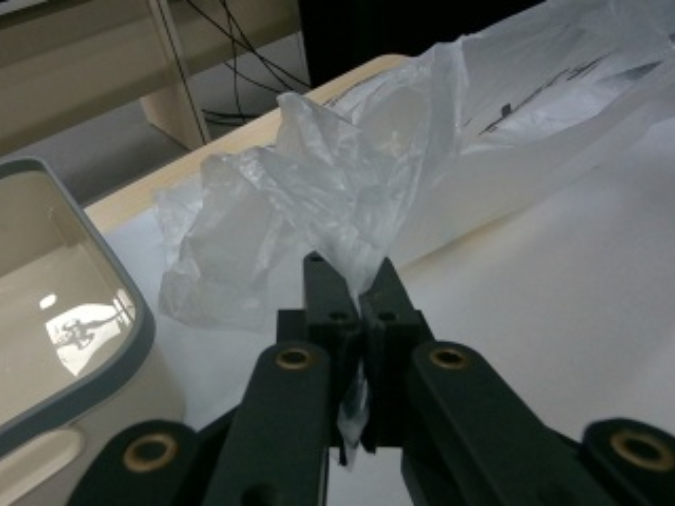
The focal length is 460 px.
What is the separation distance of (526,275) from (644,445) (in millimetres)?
281

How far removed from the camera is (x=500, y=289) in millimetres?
316

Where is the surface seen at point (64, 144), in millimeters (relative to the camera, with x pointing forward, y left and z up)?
(2134, 1332, 530)

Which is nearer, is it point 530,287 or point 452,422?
point 452,422

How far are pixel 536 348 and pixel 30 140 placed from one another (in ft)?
5.301

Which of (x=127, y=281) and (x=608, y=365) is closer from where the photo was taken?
(x=127, y=281)

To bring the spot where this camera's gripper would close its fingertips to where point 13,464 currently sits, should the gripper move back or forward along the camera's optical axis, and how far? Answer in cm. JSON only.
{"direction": "forward", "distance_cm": 7.4}

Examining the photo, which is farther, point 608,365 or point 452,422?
point 608,365

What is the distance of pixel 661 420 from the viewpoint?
24.3 cm

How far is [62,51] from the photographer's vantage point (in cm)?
133.2

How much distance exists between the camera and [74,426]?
191mm

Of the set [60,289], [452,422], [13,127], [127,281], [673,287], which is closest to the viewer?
[452,422]

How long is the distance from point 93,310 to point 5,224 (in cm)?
11.9

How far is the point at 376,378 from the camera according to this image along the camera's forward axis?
8.1cm

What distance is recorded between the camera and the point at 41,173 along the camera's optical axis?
1.147 feet

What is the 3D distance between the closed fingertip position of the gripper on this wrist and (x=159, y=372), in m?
0.157

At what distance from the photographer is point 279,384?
6.5 cm

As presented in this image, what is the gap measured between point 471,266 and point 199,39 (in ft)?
5.152

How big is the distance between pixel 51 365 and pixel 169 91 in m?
1.625

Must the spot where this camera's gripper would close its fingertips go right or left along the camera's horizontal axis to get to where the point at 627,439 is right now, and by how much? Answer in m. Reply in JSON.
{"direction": "right", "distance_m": 0.034}

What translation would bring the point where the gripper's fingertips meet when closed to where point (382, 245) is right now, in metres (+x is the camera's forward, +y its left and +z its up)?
(0.004, -0.010, 0.009)

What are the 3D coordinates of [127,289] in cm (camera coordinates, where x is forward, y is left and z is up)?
(22.6, 10.7, -1.9)

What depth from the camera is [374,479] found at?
9.16 inches

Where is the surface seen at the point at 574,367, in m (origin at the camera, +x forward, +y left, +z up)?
(0.269, -0.134, -0.065)

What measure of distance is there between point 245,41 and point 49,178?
1497mm

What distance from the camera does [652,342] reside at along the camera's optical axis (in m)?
0.276

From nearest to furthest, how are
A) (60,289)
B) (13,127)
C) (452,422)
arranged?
(452,422), (60,289), (13,127)
